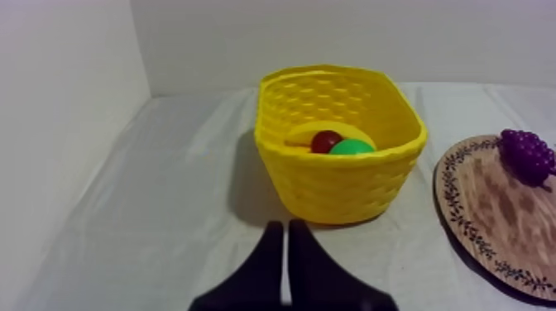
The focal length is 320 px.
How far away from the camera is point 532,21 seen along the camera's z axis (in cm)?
54.3

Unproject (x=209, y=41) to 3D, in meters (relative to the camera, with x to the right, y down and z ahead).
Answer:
(-0.150, -0.257, 0.662)

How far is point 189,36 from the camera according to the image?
657mm

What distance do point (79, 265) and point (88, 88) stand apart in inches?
12.17

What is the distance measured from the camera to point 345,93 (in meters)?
0.49

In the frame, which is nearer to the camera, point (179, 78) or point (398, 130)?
point (398, 130)

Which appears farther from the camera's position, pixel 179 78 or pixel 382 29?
pixel 179 78

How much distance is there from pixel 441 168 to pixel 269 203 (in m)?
0.25

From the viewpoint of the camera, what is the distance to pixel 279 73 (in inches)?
18.95

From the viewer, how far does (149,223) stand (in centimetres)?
40.1

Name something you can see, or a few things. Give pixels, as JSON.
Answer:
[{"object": "small red fruit", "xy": [325, 142]}]

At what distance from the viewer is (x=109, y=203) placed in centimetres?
44.5

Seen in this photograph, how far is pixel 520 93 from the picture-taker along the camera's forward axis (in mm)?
593

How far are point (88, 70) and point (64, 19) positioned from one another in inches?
4.26

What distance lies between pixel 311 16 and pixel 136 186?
473 millimetres

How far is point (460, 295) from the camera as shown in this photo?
10.28 inches

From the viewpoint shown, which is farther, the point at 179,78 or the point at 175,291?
the point at 179,78

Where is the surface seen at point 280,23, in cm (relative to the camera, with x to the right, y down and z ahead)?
(0.7, -28.2, 63.1)
